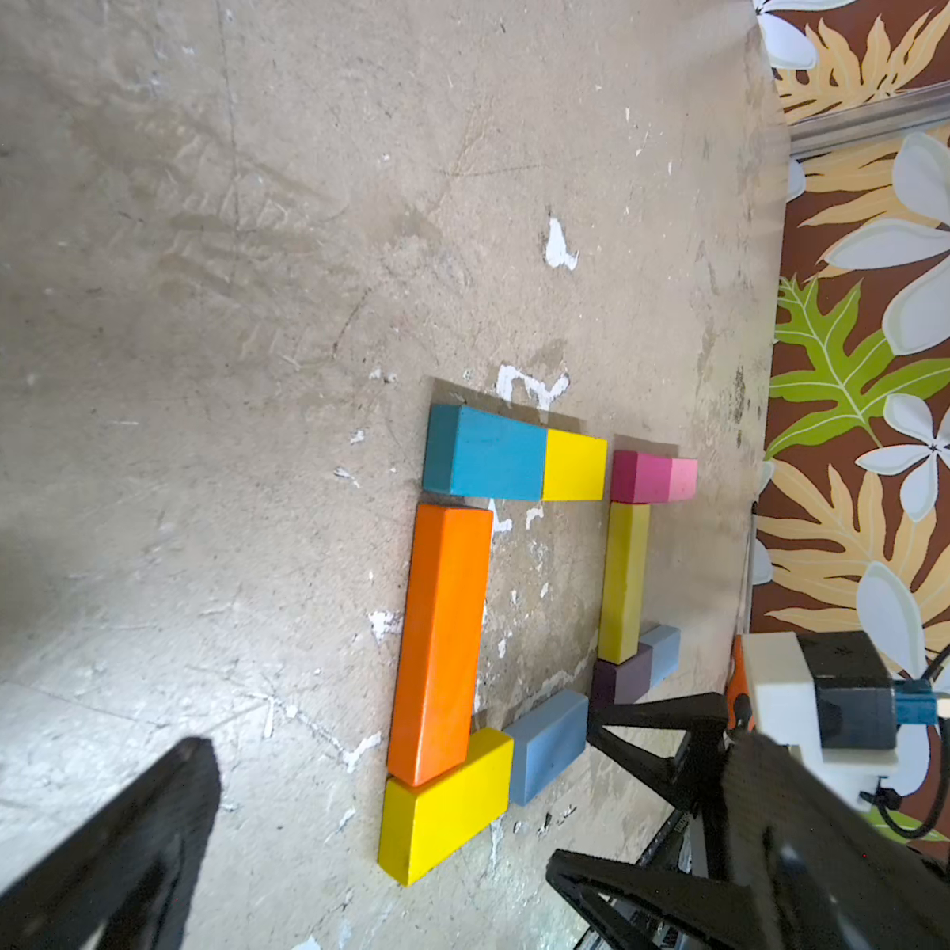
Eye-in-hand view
To center the gripper on the light blue block at pixel (545,744), go left or right? Answer: Right.
Under 250 mm from my fingertips to the grey-blue block at pixel (659,655)? Answer: No.
how much do we shift the wrist sideways to center the fingers on the purple block at pixel (617,685)
Report lengths in millimeters. Answer: 80 mm right.
Is 500 mm more than the distance from the fingertips to the long yellow block at pixel (625,579)? Answer: Yes.
How far does the arm still need to advance before the fingertips are even with the light blue block at pixel (545,744)? Report lengths in millimeters. Answer: Around 106 mm.
Suppose you drive the end effector forward by 90 mm. Would you still come up short of the purple block at pixel (617,685)? Answer: Yes.
